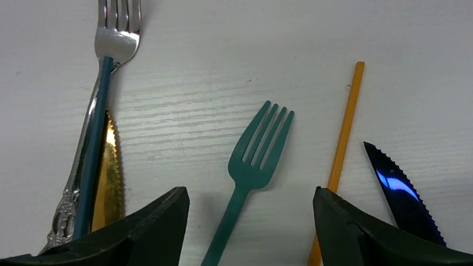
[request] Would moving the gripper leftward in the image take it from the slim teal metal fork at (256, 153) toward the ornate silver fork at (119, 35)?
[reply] yes
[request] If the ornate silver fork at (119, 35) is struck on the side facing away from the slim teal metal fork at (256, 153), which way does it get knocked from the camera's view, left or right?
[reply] right
